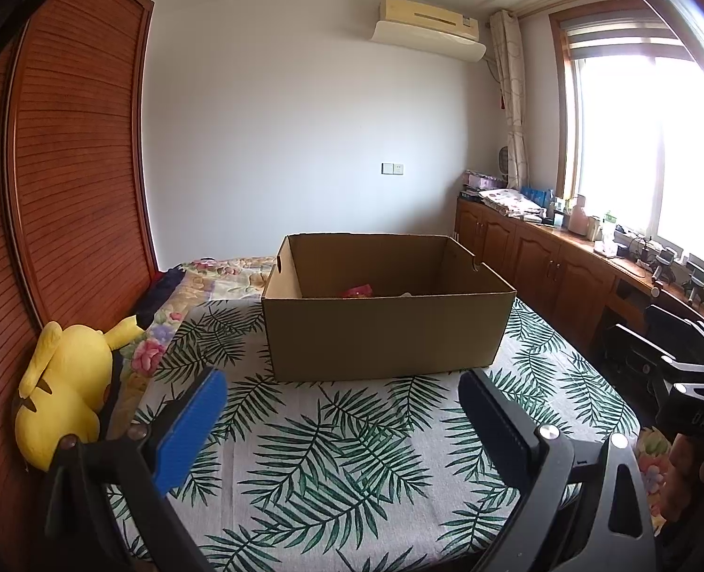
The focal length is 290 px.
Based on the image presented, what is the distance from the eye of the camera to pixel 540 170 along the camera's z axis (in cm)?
166.3

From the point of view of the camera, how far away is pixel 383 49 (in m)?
1.622

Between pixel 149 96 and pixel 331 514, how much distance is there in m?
2.533

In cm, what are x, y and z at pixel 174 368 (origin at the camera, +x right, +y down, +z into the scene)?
(-25.3, 11.7, 34.5)

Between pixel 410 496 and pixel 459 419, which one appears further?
pixel 459 419

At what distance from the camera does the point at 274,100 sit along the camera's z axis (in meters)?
1.688

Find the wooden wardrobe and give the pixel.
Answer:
(74, 164)

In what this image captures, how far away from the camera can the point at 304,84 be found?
1674mm

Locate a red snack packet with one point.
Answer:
(357, 291)

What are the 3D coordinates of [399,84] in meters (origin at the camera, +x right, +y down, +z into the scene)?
(0.364, -1.510, 1.774)

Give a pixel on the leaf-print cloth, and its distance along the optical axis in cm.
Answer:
(328, 456), 25.3 cm

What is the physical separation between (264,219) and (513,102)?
209.8 centimetres

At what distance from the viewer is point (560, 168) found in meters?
1.476

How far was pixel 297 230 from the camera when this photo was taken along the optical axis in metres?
2.154

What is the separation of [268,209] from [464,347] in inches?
77.29

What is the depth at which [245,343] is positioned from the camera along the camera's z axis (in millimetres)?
412

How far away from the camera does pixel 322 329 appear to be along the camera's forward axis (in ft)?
1.017

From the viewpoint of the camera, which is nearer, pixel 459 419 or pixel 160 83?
pixel 459 419

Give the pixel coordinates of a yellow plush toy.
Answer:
[64,394]

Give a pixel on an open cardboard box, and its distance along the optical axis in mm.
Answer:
(384, 333), 321 mm

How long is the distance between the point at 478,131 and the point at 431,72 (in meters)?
0.632

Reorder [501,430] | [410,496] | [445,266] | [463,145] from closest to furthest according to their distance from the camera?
1. [501,430]
2. [410,496]
3. [445,266]
4. [463,145]
